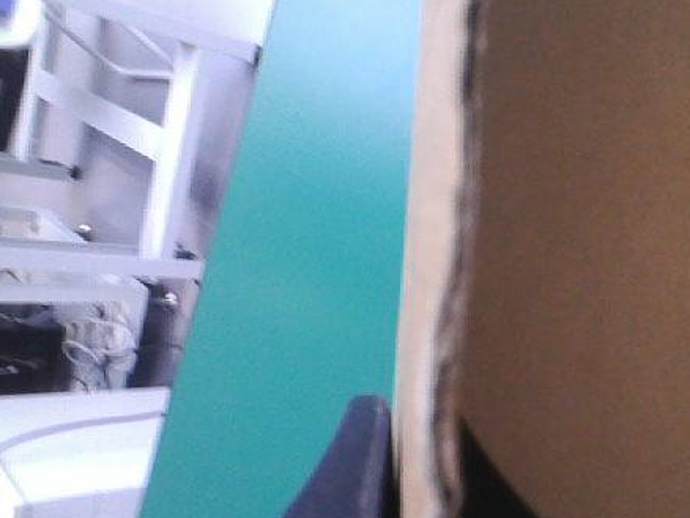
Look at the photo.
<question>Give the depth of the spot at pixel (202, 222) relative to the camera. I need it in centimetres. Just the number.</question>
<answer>196.4</answer>
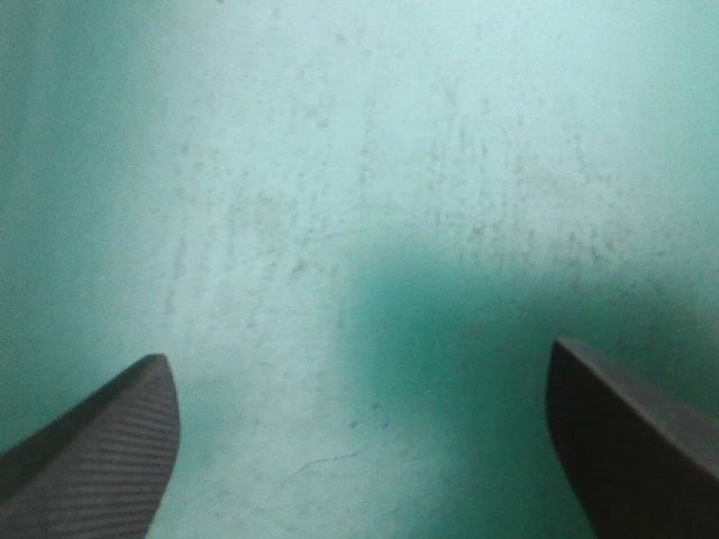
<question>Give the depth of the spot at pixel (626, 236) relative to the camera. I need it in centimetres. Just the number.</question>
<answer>37.5</answer>
